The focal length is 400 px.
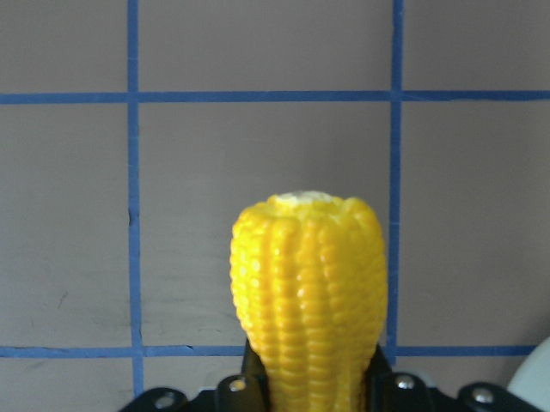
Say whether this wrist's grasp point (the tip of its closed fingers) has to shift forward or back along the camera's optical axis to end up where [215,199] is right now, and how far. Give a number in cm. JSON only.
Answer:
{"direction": "forward", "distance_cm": 20.8}

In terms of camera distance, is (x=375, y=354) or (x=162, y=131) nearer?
(x=375, y=354)

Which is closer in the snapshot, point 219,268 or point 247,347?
point 247,347

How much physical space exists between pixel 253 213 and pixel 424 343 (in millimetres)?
311

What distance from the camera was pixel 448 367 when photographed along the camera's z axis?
376 mm

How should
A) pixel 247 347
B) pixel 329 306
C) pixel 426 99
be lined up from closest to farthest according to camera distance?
1. pixel 329 306
2. pixel 247 347
3. pixel 426 99

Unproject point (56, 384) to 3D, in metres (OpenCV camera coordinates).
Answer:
(-0.214, 0.172, 0.380)

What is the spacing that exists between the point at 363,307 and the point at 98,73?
0.34 meters

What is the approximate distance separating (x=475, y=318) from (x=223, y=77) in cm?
32.4

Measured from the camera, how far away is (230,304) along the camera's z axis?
0.37m

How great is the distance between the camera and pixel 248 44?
1.181 feet

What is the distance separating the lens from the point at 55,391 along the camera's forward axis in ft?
1.25

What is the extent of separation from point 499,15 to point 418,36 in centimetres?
7.5

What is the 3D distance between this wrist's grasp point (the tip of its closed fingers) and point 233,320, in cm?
22.7

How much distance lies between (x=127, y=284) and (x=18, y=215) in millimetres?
121

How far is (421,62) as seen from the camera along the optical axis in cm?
35.9

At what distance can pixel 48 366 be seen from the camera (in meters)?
0.38

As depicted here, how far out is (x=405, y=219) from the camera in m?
0.37

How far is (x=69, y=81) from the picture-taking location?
1.192ft

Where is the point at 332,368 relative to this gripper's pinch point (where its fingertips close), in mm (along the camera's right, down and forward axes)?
(4, -9, -40)

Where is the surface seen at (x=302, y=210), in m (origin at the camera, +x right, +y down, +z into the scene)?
(0.007, 0.002, 0.123)

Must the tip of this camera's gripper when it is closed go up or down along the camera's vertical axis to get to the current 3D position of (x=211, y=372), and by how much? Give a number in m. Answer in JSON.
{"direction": "down", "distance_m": 0.100}

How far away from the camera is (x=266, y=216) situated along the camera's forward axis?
126mm

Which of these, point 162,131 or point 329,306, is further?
point 162,131

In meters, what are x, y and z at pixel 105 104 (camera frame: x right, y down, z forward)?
(-0.159, -0.093, 0.364)

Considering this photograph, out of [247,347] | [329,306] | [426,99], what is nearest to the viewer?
[329,306]

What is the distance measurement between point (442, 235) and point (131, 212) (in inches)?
11.37
